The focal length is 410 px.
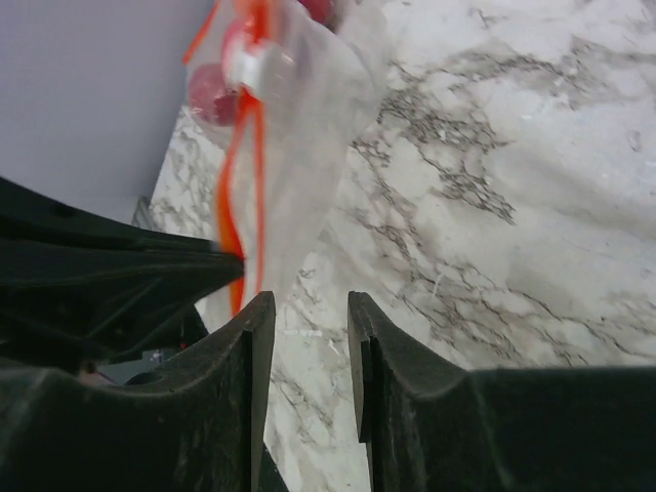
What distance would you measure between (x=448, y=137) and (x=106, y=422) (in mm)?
317

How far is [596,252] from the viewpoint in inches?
9.67

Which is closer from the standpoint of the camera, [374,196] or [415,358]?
[415,358]

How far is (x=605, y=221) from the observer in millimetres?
243

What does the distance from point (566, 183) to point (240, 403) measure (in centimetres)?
25.0

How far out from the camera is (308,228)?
1.424 feet

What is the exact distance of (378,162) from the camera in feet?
1.207

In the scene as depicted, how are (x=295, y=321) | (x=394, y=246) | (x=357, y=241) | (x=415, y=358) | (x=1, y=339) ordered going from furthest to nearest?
(x=295, y=321) → (x=357, y=241) → (x=394, y=246) → (x=1, y=339) → (x=415, y=358)

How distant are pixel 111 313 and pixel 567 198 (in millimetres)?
272

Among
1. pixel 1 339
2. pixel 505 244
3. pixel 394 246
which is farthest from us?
pixel 394 246

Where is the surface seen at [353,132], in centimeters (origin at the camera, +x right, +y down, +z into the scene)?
(2.3, -11.1, 39.1)

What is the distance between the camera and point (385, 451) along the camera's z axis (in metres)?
0.078

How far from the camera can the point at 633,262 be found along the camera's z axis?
0.232 m

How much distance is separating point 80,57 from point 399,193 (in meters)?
0.526

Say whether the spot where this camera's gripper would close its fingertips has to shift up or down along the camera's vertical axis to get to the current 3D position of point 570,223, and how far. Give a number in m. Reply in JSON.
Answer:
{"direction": "up", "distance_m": 0.034}

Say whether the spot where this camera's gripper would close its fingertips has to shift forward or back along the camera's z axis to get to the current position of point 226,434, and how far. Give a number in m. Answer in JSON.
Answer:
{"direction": "back", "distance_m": 0.066}

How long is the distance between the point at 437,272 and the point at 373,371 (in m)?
0.241

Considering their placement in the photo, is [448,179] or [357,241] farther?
[357,241]

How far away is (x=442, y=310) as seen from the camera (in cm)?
31.9

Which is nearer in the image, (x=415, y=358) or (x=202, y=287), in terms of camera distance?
(x=415, y=358)

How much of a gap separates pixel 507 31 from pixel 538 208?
0.131m

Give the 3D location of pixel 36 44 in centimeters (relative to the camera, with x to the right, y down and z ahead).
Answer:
(-39.6, -27.4, 53.8)

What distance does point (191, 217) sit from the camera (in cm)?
62.6

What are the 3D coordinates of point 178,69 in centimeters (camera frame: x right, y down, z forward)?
(-24.7, -29.2, 65.5)

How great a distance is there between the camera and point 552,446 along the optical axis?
0.100 feet

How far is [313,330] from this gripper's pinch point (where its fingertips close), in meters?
0.284

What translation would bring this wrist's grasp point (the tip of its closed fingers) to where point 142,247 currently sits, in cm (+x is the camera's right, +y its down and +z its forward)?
(-7.9, -1.8, 3.5)
